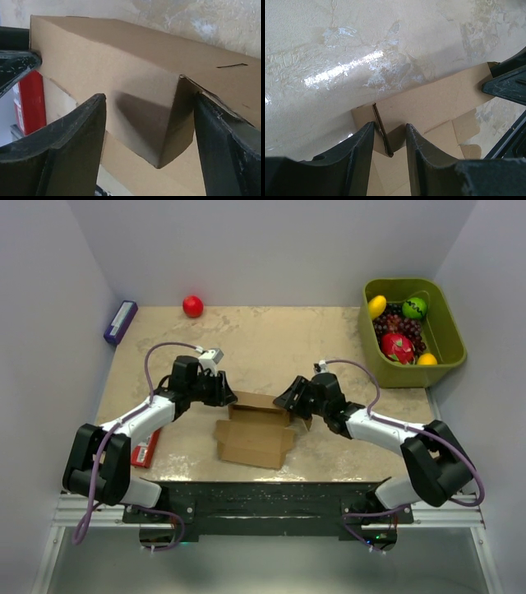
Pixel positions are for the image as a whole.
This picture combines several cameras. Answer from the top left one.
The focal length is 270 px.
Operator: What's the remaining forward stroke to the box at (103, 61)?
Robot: 22 millimeters ahead.
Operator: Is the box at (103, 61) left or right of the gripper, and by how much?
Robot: Around 26 millimeters left.
